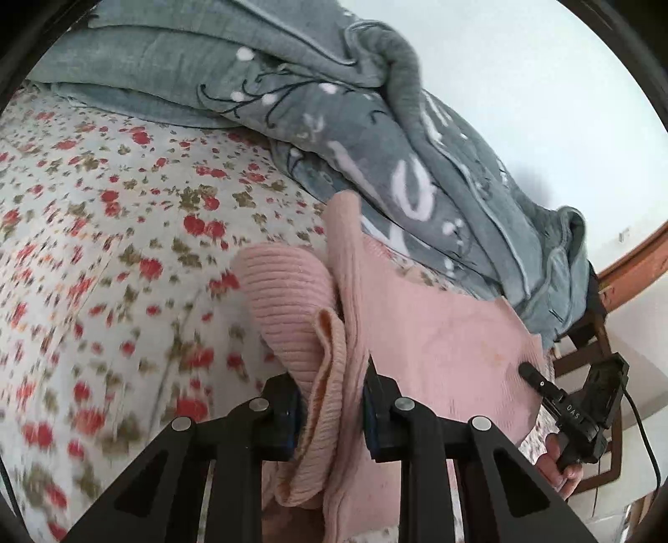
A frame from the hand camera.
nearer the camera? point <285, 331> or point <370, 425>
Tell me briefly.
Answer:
point <370, 425>
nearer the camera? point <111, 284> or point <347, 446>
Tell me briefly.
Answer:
point <347, 446>
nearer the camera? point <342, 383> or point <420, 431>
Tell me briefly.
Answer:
point <420, 431>
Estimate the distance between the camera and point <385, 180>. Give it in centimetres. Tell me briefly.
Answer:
About 28.6 cm.
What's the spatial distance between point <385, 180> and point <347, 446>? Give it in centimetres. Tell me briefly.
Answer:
28.5 cm
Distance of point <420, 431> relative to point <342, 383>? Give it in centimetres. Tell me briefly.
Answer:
Best guess: 3.5 cm.
